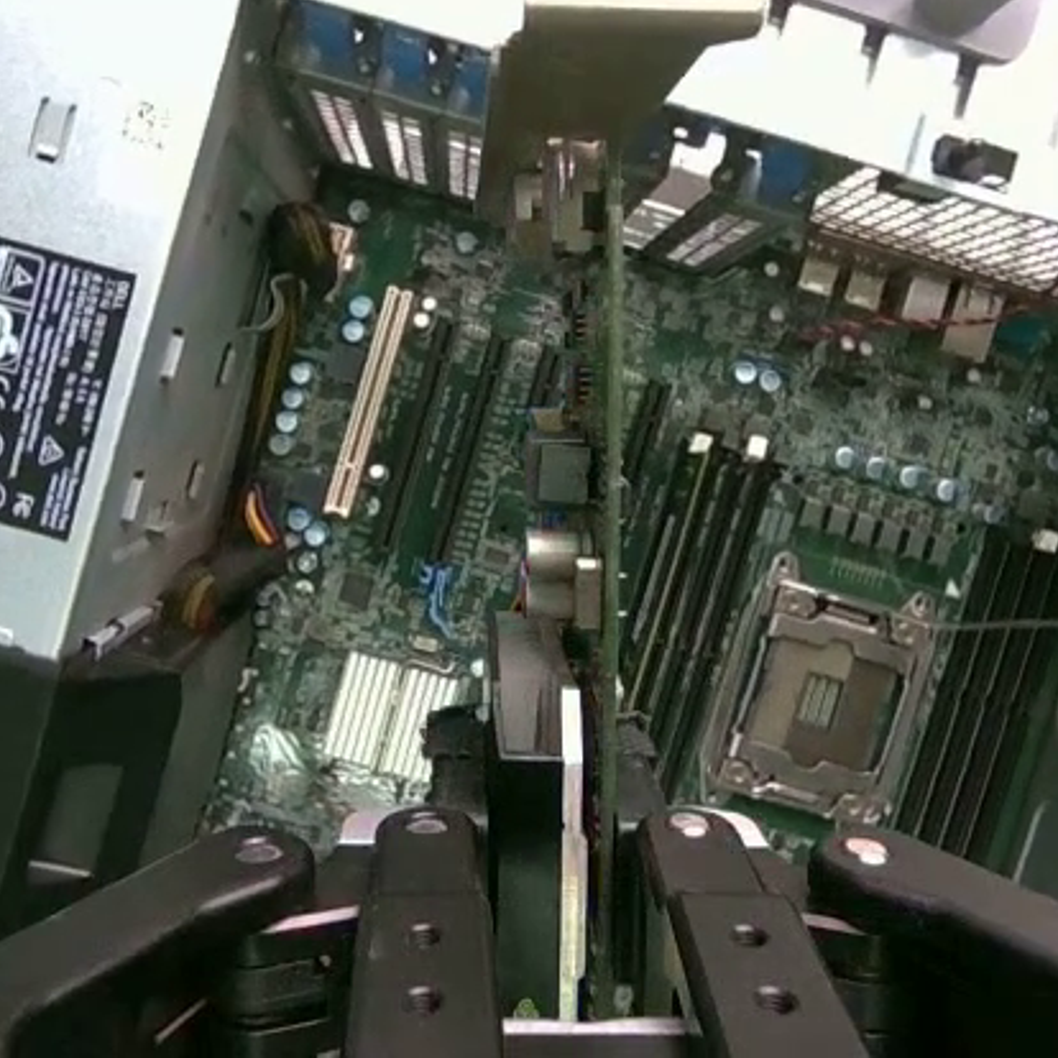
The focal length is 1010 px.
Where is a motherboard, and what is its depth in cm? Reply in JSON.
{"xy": [857, 433], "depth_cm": 38.3}
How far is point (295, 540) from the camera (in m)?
0.373
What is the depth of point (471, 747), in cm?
14.0
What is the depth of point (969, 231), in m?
0.306
